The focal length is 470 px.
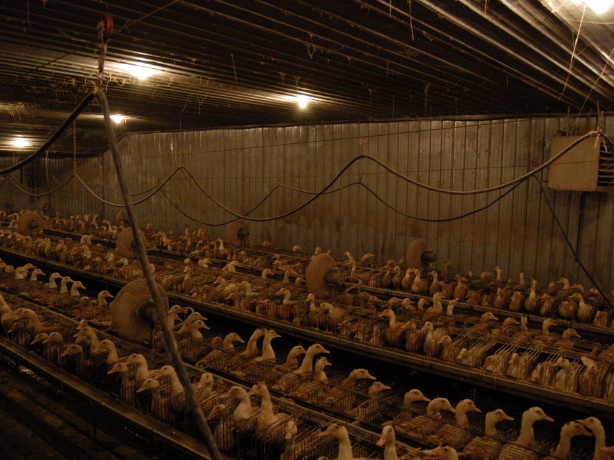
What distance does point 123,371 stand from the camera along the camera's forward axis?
213 inches

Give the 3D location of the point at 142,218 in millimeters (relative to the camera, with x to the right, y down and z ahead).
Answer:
(-6541, -459, 19034)

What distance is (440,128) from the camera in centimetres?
1090

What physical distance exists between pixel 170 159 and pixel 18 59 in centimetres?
1093

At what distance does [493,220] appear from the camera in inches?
405

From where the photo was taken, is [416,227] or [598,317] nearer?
[598,317]

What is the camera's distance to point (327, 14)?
15.2 feet

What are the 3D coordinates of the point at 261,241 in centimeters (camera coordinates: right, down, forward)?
(-144, 36, 1507)

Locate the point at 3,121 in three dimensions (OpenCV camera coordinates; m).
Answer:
(-8.20, -2.95, 13.07)

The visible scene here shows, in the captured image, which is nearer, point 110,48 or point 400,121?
point 110,48

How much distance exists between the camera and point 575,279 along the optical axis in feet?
30.6

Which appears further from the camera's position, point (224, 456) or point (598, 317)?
point (598, 317)

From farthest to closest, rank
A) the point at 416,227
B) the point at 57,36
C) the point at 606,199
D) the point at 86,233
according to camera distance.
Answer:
the point at 86,233 > the point at 416,227 > the point at 606,199 > the point at 57,36

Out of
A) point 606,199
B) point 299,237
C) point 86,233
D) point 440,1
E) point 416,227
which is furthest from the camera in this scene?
point 86,233

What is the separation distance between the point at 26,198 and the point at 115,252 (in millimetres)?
15195

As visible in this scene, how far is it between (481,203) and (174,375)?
7746mm

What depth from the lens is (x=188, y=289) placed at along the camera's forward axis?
9.63m

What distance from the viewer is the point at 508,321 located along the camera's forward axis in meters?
6.93

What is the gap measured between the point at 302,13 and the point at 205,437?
13.0 ft

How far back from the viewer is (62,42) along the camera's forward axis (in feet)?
19.2

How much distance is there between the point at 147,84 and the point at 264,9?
457 centimetres

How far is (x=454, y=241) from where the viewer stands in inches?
429

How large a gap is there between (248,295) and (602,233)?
6.78 meters
